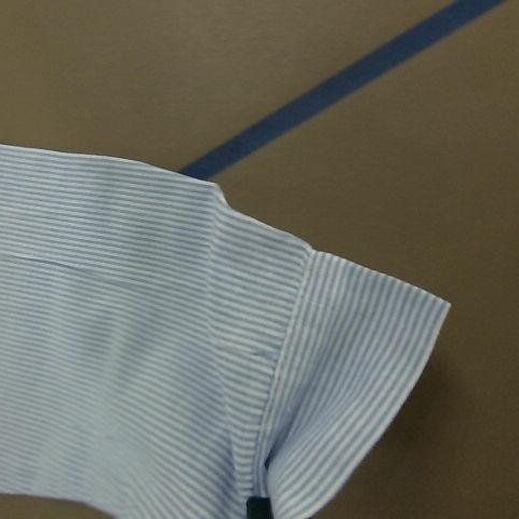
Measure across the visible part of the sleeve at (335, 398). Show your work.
Physical size ≈ 4.2 cm
Edges: (276, 376), (392, 419)
Size in the image = √((392 − 276)² + (419 − 376)²) = 124 px
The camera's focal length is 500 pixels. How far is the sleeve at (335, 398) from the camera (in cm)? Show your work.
Depth = focal length × physical size / size in the image = 500 × 4.2 / 124 = 16.9 cm
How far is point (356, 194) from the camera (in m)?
0.194
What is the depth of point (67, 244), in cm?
21.8
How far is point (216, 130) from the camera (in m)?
0.207
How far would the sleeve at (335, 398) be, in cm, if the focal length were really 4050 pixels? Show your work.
Depth = focal length × physical size / size in the image = 4050 × 4.2 / 124 = 137.2 cm
